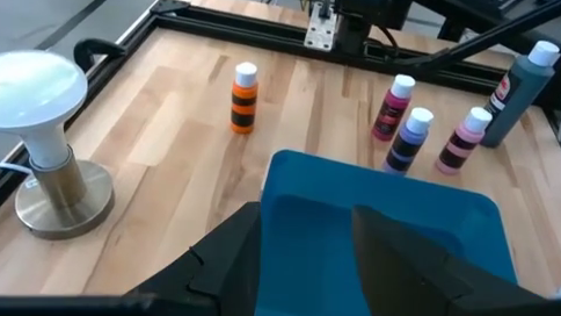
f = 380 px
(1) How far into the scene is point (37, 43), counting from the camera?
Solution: 78.9 in.
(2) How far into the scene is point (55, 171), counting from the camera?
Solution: 14.1 in.
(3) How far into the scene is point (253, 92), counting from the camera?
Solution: 19.4 in.
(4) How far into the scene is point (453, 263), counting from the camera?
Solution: 2.8 in.
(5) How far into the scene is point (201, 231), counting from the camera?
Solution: 16.6 in.
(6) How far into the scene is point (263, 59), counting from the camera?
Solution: 26.4 in.
